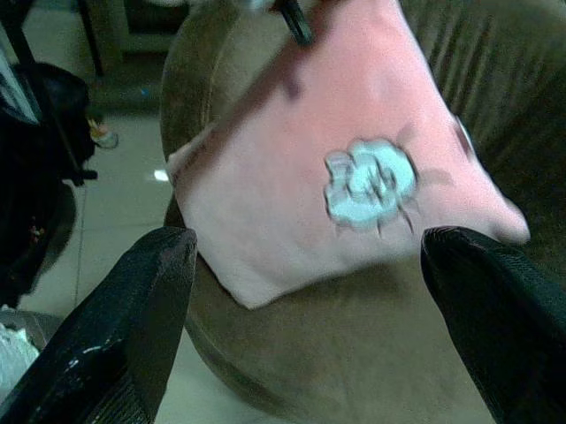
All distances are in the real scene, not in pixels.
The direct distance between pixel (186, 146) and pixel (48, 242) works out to 23.8 inches.
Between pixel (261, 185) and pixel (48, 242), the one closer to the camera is pixel (261, 185).
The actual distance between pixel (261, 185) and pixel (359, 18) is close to 8.1 inches.
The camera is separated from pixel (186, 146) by 21.7 inches.
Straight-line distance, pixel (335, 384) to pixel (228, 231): 9.7 inches.
